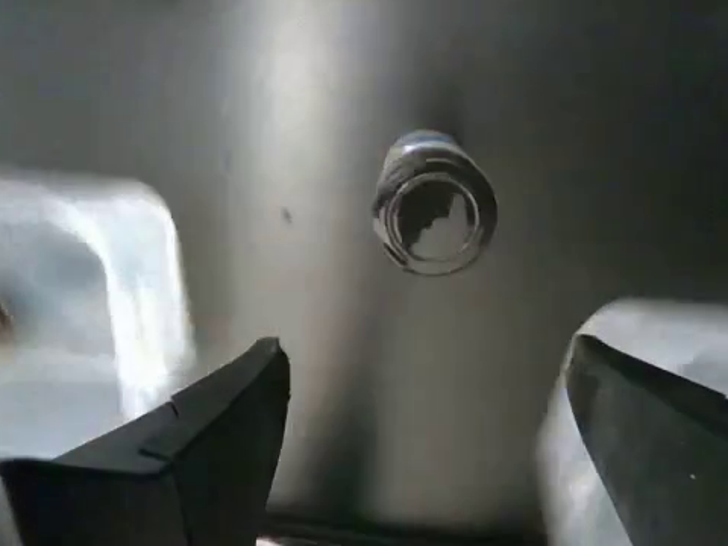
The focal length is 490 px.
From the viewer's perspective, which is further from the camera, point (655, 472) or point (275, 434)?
point (275, 434)

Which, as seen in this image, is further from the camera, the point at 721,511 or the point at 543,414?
the point at 543,414

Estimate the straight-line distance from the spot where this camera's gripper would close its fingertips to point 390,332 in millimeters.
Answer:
202

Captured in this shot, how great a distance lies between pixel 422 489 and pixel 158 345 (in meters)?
0.211

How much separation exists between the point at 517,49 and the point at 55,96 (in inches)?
9.78

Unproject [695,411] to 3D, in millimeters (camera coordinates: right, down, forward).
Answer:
(47, 20, 68)

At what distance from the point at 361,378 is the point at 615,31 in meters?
0.244

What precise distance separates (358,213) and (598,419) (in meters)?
0.209

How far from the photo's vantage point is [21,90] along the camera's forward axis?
0.274 m

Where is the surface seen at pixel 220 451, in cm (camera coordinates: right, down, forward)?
(-2.0, 2.6, 7.1)

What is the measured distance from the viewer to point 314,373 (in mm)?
326

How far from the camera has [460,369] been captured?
12.43 inches

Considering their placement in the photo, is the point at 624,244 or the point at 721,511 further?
the point at 624,244

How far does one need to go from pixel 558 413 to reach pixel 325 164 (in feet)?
0.727

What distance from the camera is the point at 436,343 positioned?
12.23 inches

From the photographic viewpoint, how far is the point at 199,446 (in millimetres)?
65

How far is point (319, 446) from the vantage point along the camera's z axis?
0.349 metres

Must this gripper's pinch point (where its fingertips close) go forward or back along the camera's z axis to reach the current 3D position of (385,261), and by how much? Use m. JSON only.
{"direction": "forward", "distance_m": 0.184}

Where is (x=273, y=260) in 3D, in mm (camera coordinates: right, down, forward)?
(-54, -8, 299)

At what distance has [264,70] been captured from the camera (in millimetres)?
259

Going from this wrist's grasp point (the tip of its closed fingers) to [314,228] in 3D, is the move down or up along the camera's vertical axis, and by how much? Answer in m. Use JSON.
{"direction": "up", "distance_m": 0.046}

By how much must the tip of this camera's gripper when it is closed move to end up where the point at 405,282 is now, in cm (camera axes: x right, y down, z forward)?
(1.1, -1.4, 18.8)

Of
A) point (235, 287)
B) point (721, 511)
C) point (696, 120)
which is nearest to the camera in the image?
point (721, 511)

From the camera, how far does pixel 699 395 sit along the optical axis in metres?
0.074

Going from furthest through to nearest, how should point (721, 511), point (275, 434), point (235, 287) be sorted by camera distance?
1. point (235, 287)
2. point (275, 434)
3. point (721, 511)

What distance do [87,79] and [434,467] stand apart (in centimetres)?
32.5

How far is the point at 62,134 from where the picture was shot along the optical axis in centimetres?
28.1
